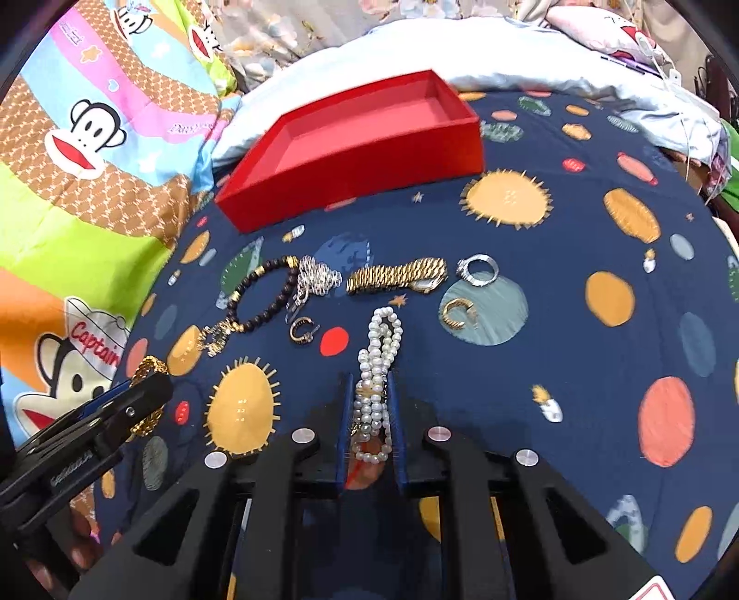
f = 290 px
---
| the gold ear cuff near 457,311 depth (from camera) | 6 inches. |
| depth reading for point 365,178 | 8 inches. |
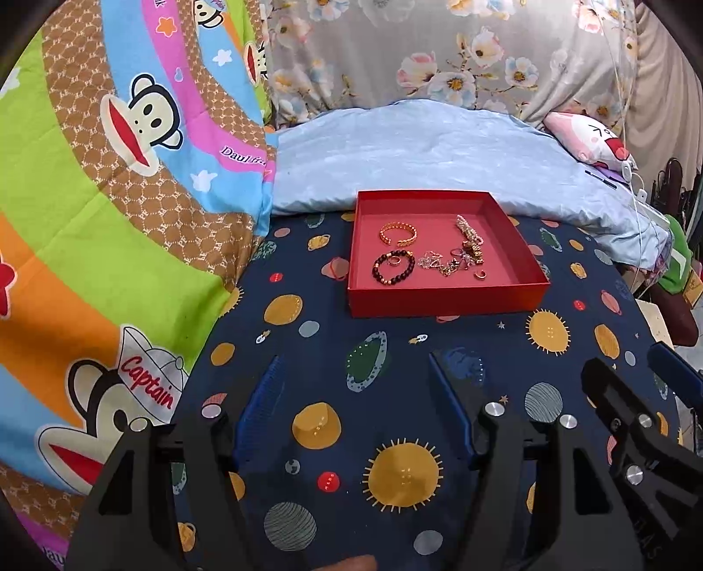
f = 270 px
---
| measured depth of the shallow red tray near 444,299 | 11 inches. |
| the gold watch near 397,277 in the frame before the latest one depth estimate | 7 inches. |
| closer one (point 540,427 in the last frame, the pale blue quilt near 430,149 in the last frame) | Point 540,427 in the last frame. |
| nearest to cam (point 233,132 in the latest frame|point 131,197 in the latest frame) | Point 131,197 in the latest frame. |
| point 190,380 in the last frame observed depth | 11 inches. |
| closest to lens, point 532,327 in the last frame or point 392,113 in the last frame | Point 532,327 in the last frame. |
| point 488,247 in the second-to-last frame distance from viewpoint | 7 inches. |
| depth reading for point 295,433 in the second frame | 9 inches. |
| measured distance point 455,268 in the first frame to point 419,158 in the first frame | 4 inches. |
